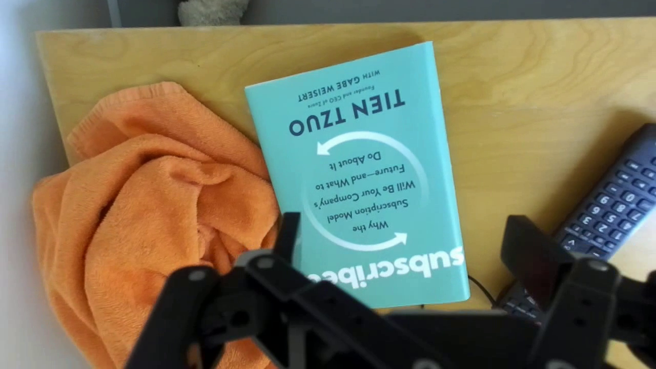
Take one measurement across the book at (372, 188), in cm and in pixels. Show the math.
Real size ≈ 15.9 cm
Endpoints: (282, 211), (451, 169)
Size in the image = sqrt((451 - 282)^2 + (211 - 169)^2) = 174 px
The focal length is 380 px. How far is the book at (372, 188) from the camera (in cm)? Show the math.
Depth = focal length * real size / size in the image = 380 * 15.9 / 174 = 34.7 cm
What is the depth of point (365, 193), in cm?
33.9
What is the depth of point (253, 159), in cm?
36.9
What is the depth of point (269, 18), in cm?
55.0
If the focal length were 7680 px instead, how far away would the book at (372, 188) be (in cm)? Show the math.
Depth = focal length * real size / size in the image = 7680 * 15.9 / 174 = 701.8 cm
